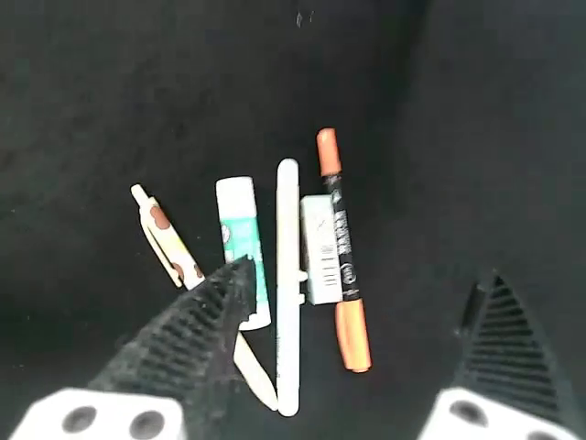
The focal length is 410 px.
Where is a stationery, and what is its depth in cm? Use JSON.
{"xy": [316, 252], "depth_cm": 23.5}
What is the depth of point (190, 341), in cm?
9.7
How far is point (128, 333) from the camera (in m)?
0.229
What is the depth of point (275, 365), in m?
0.239
